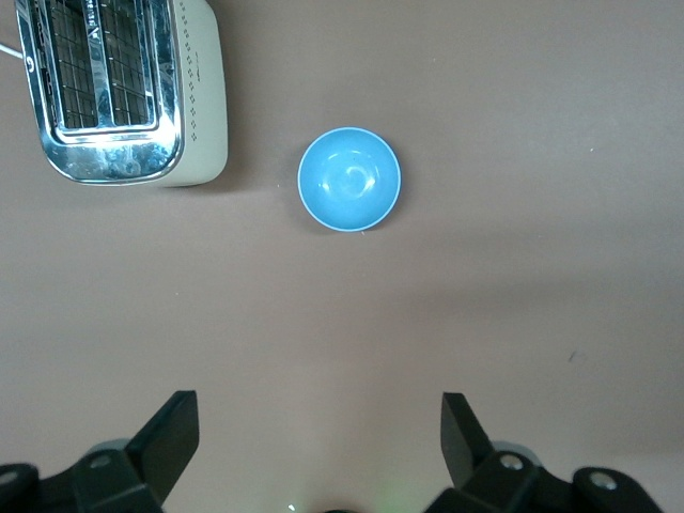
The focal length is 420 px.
(1) Please say distance from gripper finger tip until the blue bowl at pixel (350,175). Measure in mm. Answer in JSON.
Solution: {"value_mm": 448}
